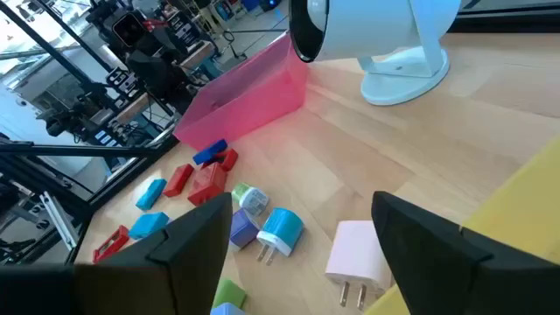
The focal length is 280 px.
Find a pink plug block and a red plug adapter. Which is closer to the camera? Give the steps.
Pink plug block: at (356, 265), depth ≈ 19.0 cm
Red plug adapter: at (208, 184), depth ≈ 39.5 cm
Depths: 19.0 < 39.5
Closer: pink plug block
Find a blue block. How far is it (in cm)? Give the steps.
Position in the image: (146, 200)
Endpoints: (141, 208), (163, 179)
Span in the image = √((163 - 141)² + (208 - 179)²) = 36 px
Actual span ≈ 6.5 cm
Depth = focal length × actual span / span in the image = 280 × 6.5 / 36 = 50.6 cm
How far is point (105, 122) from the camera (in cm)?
195.5
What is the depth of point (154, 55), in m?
0.505
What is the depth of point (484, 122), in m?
0.242
